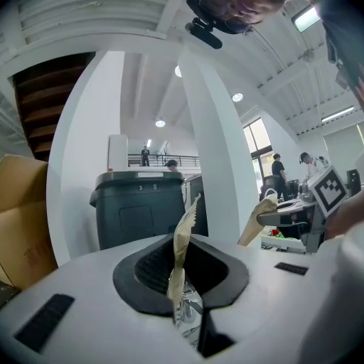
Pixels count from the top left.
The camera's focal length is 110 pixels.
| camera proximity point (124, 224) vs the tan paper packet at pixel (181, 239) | the tan paper packet at pixel (181, 239) |
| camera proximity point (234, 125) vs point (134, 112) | point (234, 125) |
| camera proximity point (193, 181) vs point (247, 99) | point (193, 181) |
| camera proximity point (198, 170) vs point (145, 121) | point (145, 121) |
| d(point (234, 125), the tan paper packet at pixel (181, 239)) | 0.6 m |
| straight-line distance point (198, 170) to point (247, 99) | 4.9 m |
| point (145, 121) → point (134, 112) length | 0.8 m |
